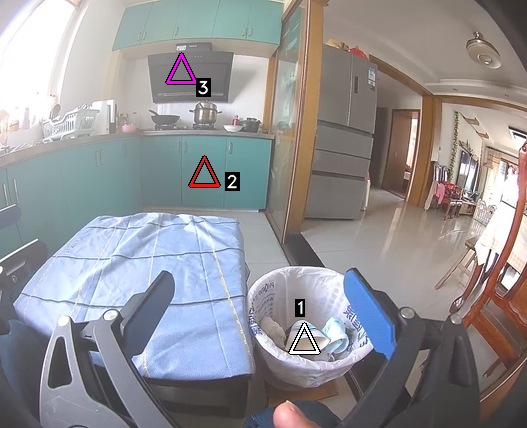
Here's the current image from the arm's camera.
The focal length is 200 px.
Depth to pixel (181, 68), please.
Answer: About 157 cm from the camera.
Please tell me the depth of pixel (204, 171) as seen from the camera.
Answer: Approximately 184 cm.
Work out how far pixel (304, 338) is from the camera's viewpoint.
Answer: 34 cm or so.
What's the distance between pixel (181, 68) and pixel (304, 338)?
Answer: Around 232 cm.
